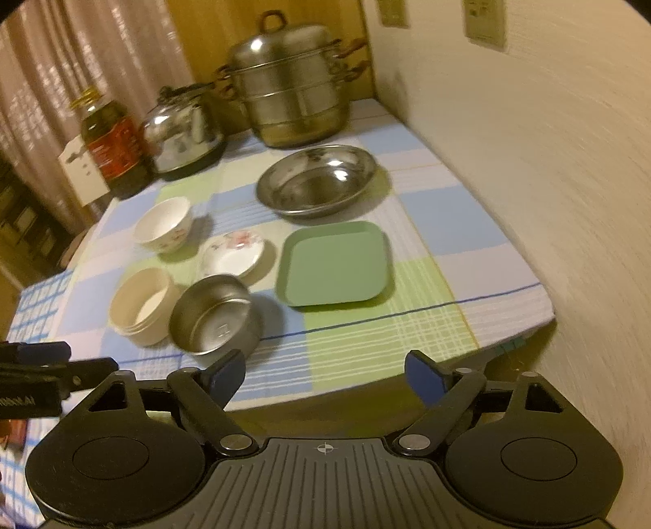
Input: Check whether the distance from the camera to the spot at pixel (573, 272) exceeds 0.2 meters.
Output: Yep.
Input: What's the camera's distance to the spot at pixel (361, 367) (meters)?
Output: Approximately 0.300 meters.
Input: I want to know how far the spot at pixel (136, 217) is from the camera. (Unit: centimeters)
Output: Somewhere near 63.2 centimeters.
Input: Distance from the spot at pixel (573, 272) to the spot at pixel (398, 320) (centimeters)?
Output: Somewhere around 21.0 centimeters.
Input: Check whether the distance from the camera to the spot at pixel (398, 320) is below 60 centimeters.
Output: Yep.
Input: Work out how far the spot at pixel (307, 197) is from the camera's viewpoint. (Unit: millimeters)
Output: About 507 millimeters from the camera.
